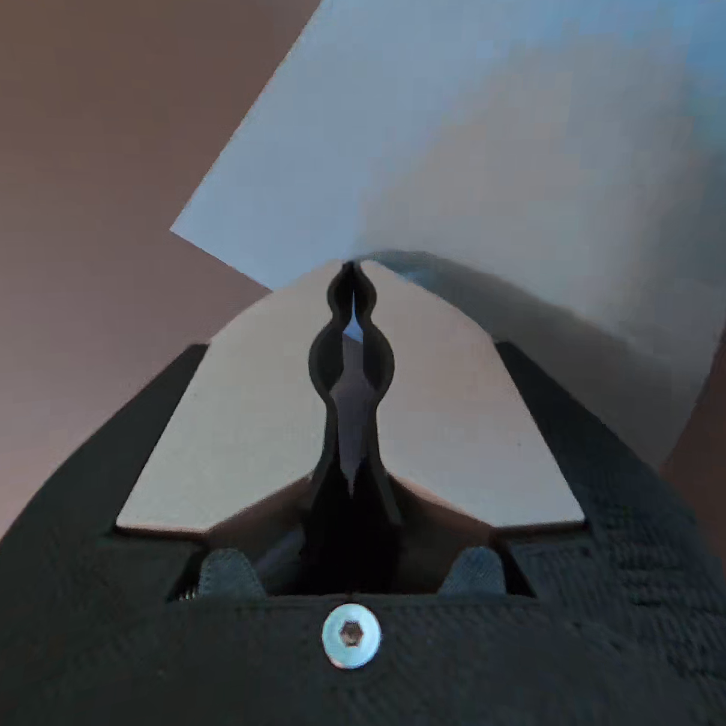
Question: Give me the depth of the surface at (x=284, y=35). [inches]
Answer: 6.0 in

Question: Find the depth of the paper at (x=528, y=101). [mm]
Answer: 139 mm

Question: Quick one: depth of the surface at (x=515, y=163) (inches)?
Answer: 5.6 in

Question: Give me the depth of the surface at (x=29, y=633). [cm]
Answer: 5.7 cm

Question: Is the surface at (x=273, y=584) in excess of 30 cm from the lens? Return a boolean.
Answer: false

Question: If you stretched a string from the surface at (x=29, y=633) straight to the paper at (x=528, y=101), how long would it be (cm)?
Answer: 16.3 cm

